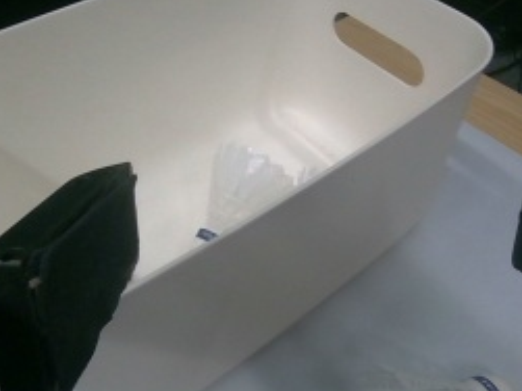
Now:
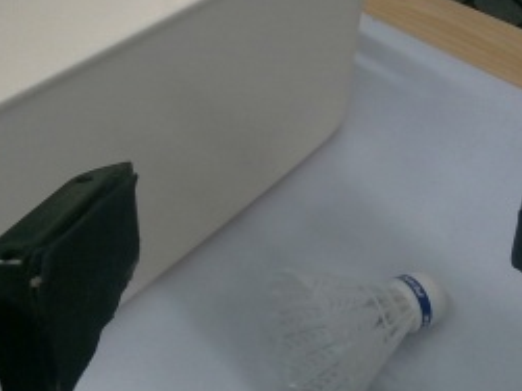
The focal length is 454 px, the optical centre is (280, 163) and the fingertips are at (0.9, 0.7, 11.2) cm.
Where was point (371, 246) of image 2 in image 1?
[446, 340]
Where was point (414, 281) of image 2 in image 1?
[492, 385]
